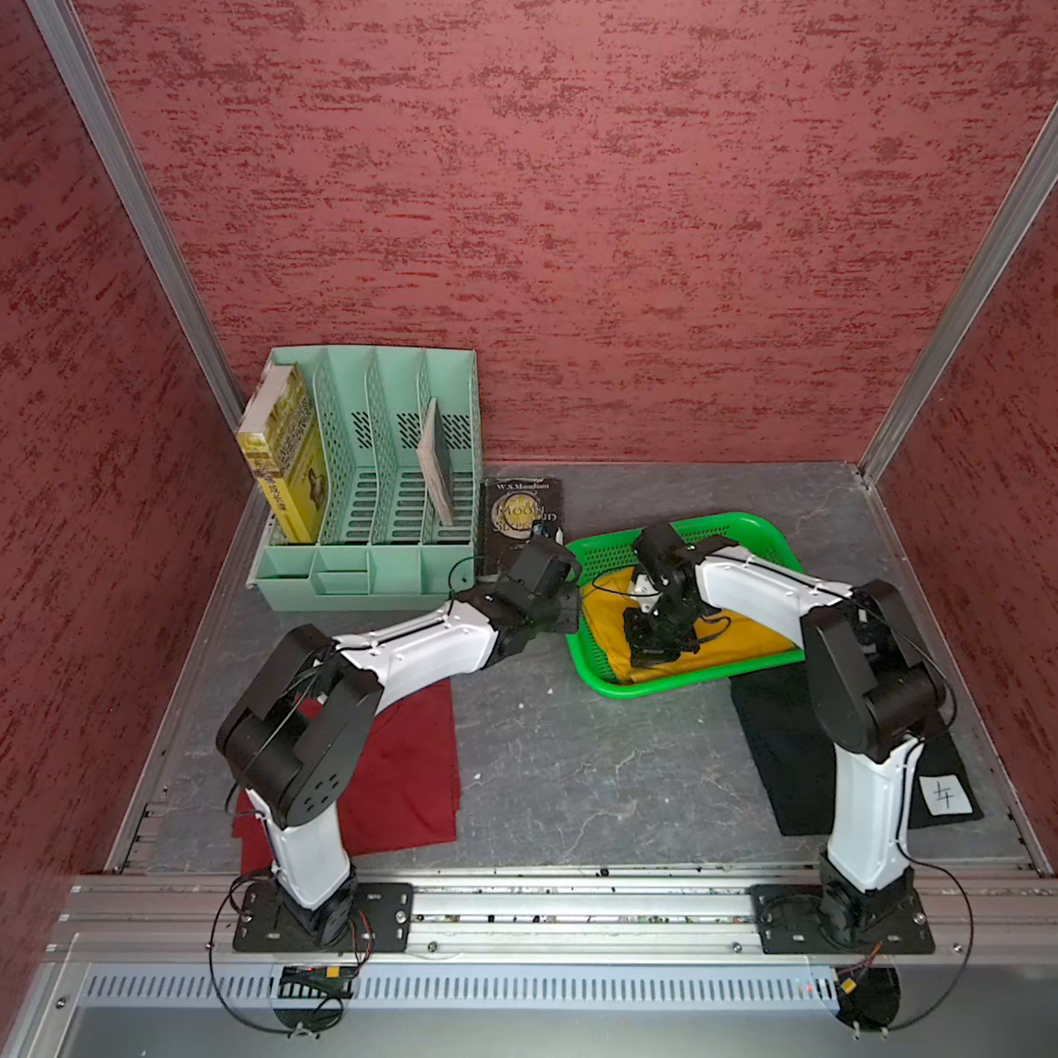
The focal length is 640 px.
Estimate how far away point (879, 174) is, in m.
0.859
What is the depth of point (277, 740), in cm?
48.7
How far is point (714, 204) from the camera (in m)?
0.883
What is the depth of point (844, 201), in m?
0.877
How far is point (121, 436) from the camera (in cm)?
85.3
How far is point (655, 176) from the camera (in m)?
0.851
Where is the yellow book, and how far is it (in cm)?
(280, 444), 94.9 cm
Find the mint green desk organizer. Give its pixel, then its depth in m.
(383, 547), 1.004 m
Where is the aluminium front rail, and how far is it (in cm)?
(1012, 914), 77.5 cm
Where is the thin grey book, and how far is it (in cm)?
(433, 450), 99.9 cm
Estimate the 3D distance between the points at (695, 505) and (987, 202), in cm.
60.8
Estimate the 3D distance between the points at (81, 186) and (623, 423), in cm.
85.8
